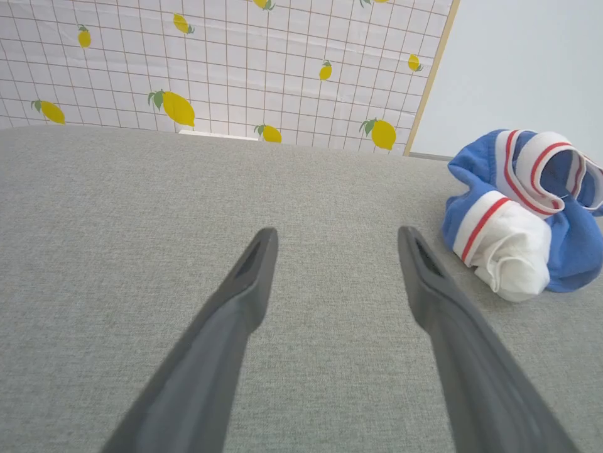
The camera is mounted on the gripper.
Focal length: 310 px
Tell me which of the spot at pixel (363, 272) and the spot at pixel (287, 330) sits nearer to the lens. the spot at pixel (287, 330)
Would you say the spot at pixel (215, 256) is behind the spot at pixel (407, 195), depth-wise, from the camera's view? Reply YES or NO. NO
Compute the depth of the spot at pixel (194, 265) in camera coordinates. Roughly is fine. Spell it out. twenty-two centimetres
